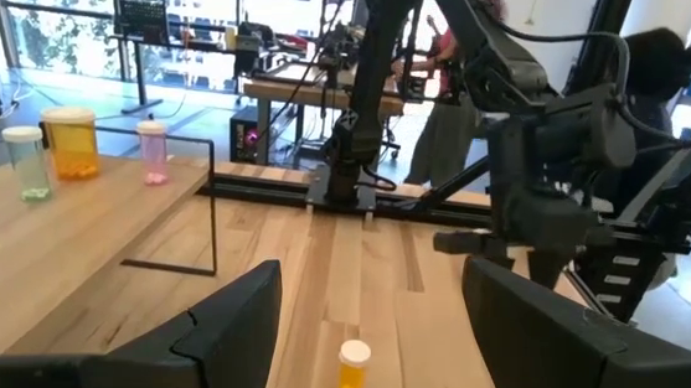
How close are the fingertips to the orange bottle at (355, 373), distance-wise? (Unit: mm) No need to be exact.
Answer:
~272 millimetres
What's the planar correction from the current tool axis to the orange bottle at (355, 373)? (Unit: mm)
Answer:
7 millimetres right, then 201 millimetres down
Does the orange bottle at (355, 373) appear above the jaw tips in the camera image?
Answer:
no
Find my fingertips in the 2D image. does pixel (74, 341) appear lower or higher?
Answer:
lower
